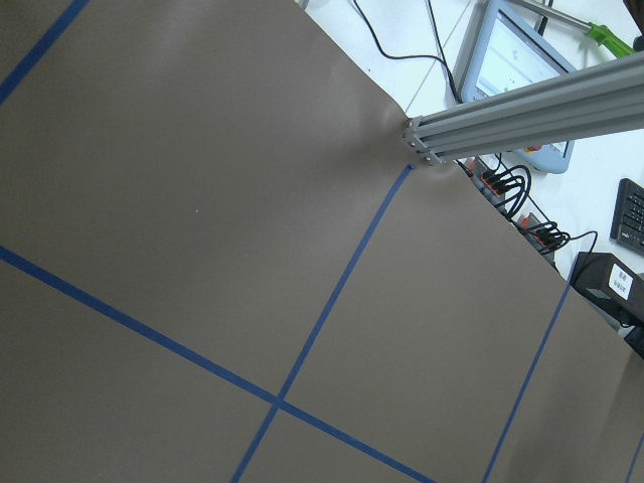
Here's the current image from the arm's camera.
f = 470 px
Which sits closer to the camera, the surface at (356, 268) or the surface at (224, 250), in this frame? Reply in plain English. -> The closer one is the surface at (224, 250).
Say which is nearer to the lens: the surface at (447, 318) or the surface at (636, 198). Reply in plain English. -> The closer one is the surface at (447, 318).
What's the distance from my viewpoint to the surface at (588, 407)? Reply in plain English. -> It's 84.7 cm away.
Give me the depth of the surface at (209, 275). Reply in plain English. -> Its depth is about 50.9 cm.
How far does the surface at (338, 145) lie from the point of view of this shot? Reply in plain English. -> 58.0 cm, roughly.
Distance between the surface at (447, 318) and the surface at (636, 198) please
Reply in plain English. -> The distance is about 69.3 cm.
